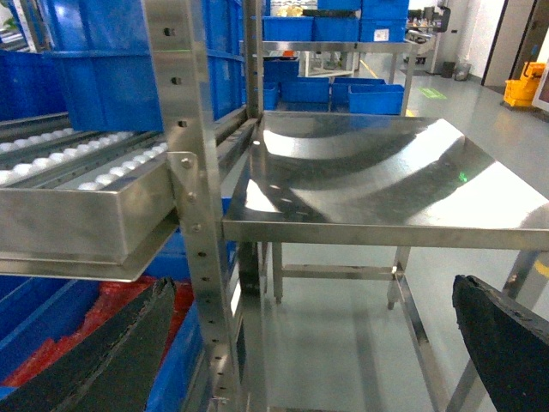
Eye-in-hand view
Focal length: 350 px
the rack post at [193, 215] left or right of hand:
Left
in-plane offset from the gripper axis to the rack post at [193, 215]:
13 cm left, then 17 cm down
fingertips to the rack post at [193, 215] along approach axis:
33 cm
